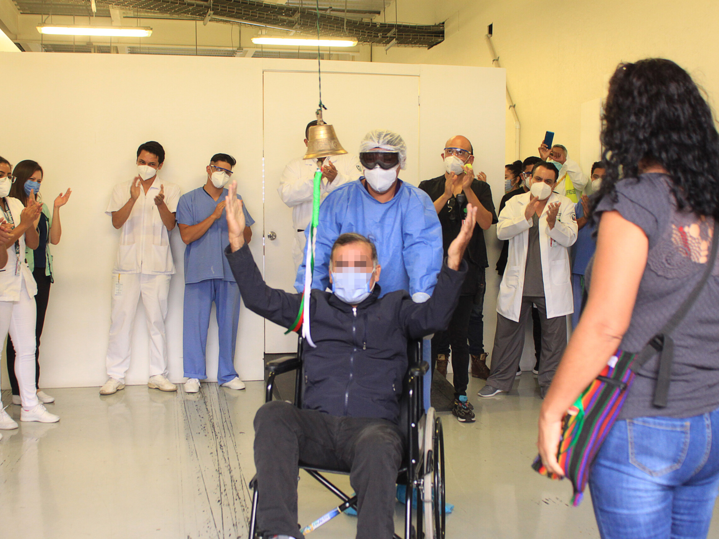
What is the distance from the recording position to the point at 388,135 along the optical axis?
2.51m

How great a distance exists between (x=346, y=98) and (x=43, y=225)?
2.28 m

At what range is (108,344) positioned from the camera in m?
4.43

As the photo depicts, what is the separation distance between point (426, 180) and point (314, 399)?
2.57 metres

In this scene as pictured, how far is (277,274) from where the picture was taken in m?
4.63

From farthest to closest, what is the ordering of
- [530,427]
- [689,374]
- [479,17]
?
[479,17], [530,427], [689,374]

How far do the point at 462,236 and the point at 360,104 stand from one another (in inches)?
120

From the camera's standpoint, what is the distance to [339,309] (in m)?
2.28

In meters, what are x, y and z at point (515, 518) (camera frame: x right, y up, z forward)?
(0.63, -1.01, 2.50)

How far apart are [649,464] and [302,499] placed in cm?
187

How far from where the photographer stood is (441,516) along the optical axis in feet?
7.07

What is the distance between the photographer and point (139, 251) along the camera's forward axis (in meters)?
4.27

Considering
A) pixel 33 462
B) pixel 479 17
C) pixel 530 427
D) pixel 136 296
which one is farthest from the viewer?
pixel 479 17

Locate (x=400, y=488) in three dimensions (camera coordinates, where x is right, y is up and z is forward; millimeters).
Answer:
(175, -942, 2648)

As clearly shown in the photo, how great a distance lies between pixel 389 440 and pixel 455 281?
1.78 ft

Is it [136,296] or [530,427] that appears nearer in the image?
[530,427]

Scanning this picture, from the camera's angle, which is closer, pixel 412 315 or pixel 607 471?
pixel 607 471

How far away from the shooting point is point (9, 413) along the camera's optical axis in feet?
12.3

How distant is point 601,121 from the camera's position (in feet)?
4.20

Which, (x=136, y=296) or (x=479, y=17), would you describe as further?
(x=479, y=17)

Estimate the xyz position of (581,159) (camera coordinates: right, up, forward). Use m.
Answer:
(2.05, 1.02, 5.67)

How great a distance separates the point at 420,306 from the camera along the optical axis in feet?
7.12

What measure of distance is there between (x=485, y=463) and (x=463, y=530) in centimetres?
70
